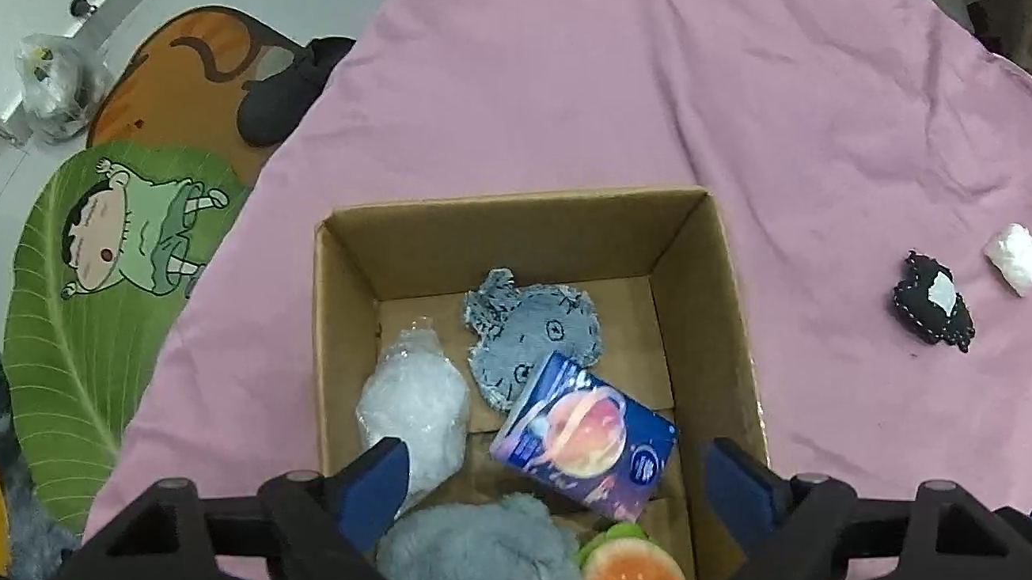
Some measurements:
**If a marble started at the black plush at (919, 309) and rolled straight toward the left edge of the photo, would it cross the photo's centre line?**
yes

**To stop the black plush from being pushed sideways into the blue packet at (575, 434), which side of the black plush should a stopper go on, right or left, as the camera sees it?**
left

